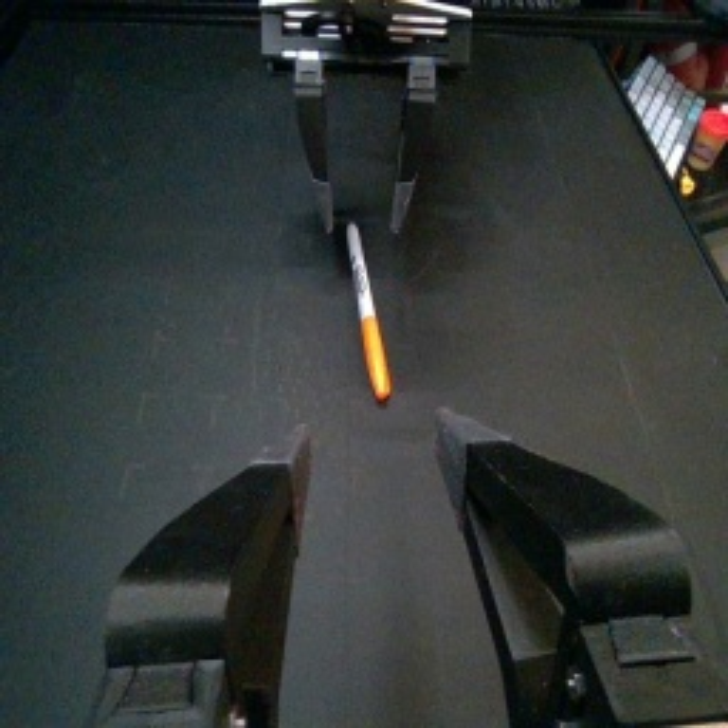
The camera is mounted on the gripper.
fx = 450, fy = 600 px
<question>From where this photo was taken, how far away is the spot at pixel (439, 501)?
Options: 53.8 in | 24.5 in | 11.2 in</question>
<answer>11.2 in</answer>
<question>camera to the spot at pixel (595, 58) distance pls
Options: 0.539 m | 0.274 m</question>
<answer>0.539 m</answer>
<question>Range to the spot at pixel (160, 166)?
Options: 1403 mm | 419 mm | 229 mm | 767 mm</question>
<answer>419 mm</answer>
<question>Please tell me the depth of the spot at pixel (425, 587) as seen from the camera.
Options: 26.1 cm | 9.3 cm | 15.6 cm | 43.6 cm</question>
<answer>26.1 cm</answer>
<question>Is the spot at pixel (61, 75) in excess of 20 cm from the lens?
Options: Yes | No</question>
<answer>Yes</answer>
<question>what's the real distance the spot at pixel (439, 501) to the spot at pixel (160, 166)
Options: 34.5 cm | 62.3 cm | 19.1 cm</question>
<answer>34.5 cm</answer>
